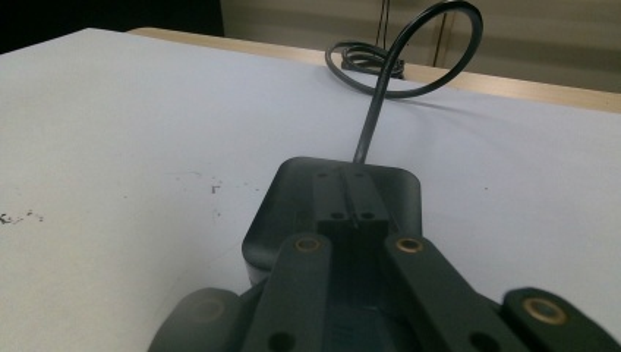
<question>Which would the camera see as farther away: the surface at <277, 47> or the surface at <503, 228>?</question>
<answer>Probably the surface at <277, 47>.</answer>
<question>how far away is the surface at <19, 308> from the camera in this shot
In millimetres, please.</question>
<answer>It's 154mm away.</answer>
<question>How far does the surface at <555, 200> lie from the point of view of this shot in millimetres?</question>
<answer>The depth is 195mm.</answer>
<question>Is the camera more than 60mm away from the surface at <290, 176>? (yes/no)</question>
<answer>yes</answer>
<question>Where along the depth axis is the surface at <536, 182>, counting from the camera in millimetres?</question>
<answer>Looks like 208mm.</answer>
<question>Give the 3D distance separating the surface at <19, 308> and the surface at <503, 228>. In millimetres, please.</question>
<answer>~255mm</answer>
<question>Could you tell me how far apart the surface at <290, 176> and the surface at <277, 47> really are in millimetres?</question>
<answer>Estimated: 403mm.</answer>
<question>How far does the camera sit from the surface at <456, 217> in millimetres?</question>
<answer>Depth: 189mm.</answer>
